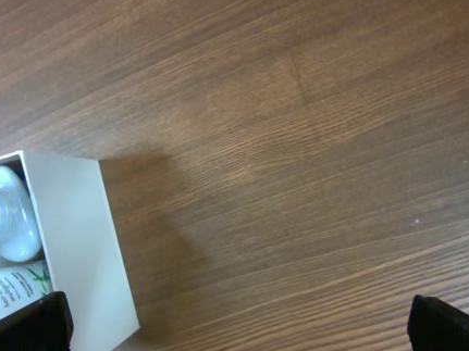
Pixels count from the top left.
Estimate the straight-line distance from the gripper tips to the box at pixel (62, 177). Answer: It's 27.8cm.
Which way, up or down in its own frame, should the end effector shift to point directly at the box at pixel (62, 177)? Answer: It's down.
